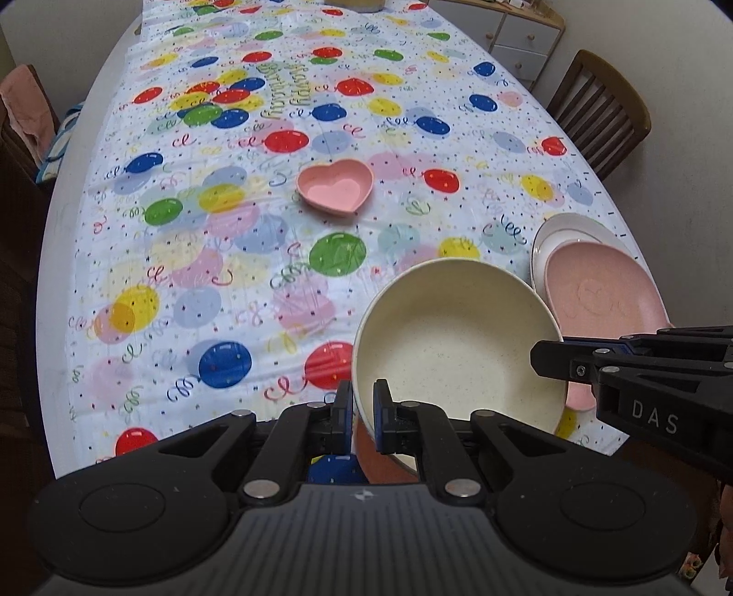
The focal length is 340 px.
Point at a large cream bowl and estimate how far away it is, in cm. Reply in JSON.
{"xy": [458, 339], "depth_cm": 18.5}
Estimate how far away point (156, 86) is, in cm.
38.7
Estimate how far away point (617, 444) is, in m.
0.273
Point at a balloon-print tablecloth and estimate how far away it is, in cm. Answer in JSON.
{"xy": [274, 137], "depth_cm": 36.0}
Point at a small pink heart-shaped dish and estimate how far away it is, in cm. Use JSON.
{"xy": [334, 185], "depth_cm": 33.1}
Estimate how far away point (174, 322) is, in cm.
26.7
